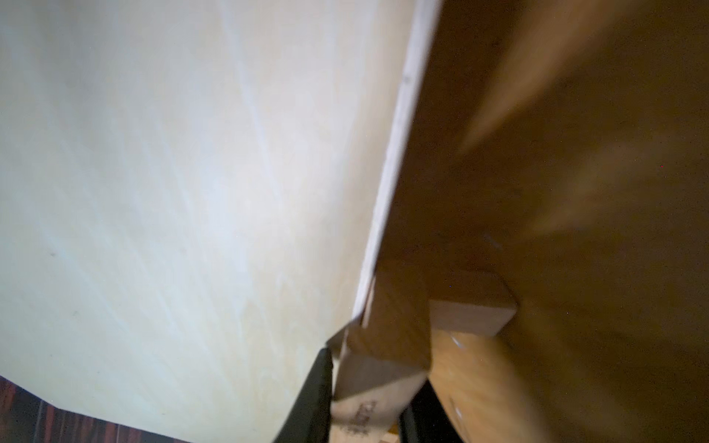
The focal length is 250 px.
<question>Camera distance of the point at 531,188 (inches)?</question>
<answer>About 2.7 in.</answer>
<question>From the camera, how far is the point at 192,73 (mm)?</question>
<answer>About 48 mm.</answer>
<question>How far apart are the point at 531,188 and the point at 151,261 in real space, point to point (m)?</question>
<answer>Around 0.116 m.</answer>
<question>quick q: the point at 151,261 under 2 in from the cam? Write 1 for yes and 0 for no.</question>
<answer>0</answer>
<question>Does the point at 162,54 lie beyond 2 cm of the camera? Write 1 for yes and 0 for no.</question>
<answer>1</answer>
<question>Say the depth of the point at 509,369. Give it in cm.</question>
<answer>The depth is 8.0 cm.</answer>
